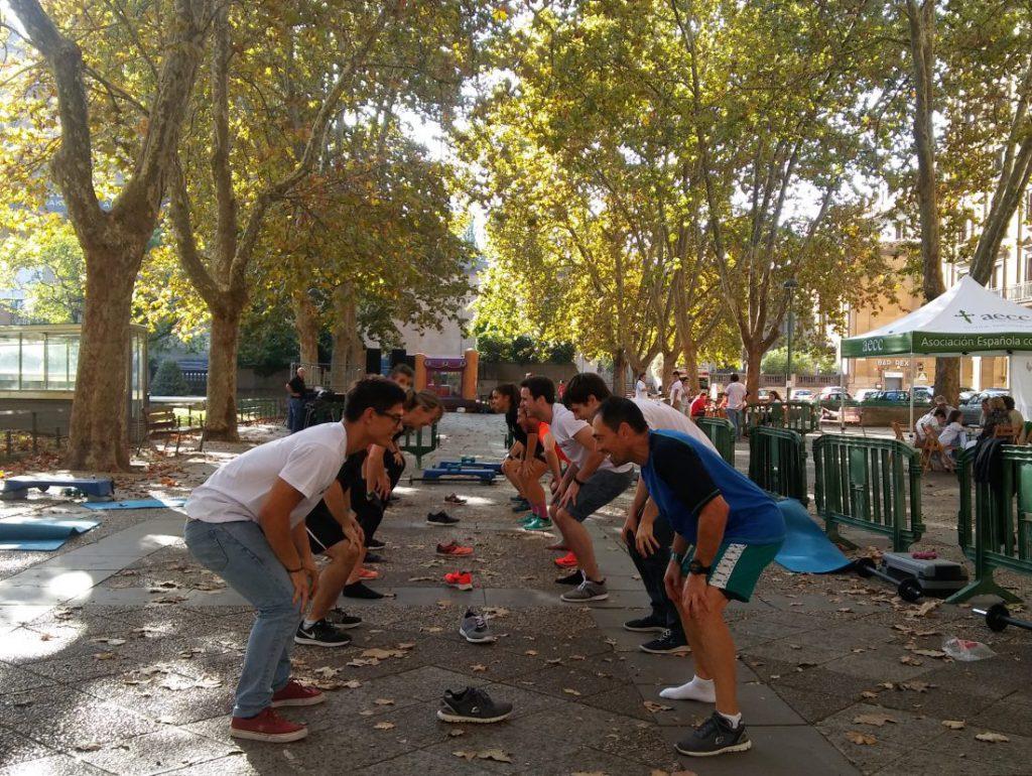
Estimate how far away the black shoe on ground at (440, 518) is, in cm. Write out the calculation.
Edges: (426, 517), (459, 519)
Actual span across the line of sight ~ 35.6 cm
Apparent span = sqrt((459 - 426)**2 + (519 - 517)**2) = 33 px
Focal length ~ 980 px
Depth = focal length * actual span / apparent span = 980 * 35.6 / 33 = 1057.2 cm
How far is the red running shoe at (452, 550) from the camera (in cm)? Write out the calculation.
Edges: (435, 549), (473, 550)
Actual span across the line of sight ~ 33.6 cm
Apparent span = sqrt((473 - 435)**2 + (550 - 549)**2) = 38 px
Depth = focal length * actual span / apparent span = 980 * 33.6 / 38 = 866.5 cm
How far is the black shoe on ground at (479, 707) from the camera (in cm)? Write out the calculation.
Edges: (439, 704), (512, 707)
Actual span across the line of sight ~ 34.2 cm
Apparent span = sqrt((512 - 439)**2 + (707 - 704)**2) = 73 px
Depth = focal length * actual span / apparent span = 980 * 34.2 / 73 = 459.1 cm
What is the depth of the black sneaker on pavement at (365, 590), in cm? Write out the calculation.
Edges: (342, 591), (384, 595)
Actual span across the line of sight ~ 30.5 cm
Apparent span = sqrt((384 - 342)**2 + (595 - 591)**2) = 42 px
Depth = focal length * actual span / apparent span = 980 * 30.5 / 42 = 711.7 cm
